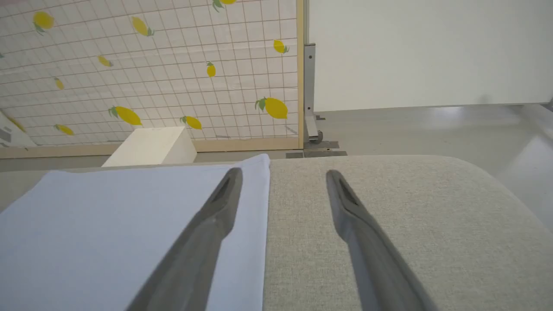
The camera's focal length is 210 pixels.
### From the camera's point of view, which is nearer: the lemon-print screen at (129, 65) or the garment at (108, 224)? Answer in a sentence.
In this photo, of the lemon-print screen at (129, 65) and the garment at (108, 224), the one closer to the camera is the garment.

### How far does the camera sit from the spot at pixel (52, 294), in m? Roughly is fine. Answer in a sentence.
Seen from the camera, the spot at pixel (52, 294) lies at a depth of 0.20 m.

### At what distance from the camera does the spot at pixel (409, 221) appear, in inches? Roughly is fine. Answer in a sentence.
The spot at pixel (409, 221) is at a depth of 10 in.

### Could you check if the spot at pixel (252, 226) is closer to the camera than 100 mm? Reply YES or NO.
NO

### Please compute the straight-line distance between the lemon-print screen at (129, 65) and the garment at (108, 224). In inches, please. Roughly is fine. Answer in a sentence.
The real-world distance between the lemon-print screen at (129, 65) and the garment at (108, 224) is approximately 26 in.

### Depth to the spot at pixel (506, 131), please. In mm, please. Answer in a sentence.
The camera sees the spot at pixel (506, 131) at a depth of 909 mm.

